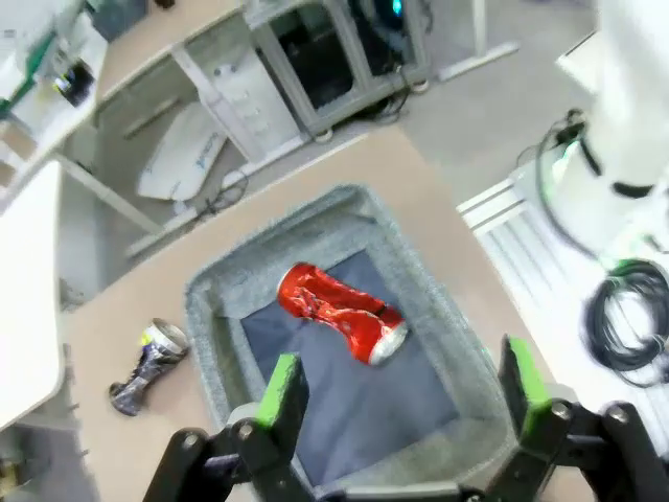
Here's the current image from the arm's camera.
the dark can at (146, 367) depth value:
394 millimetres.
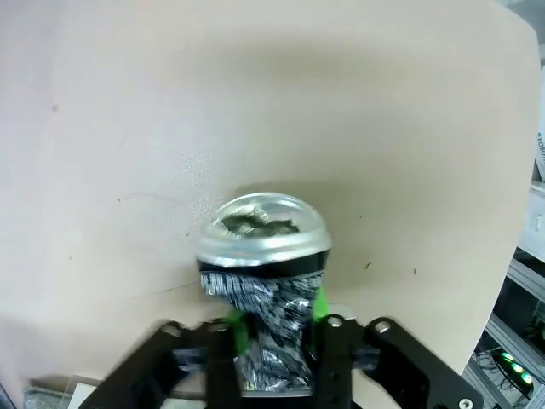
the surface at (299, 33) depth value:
136 millimetres.
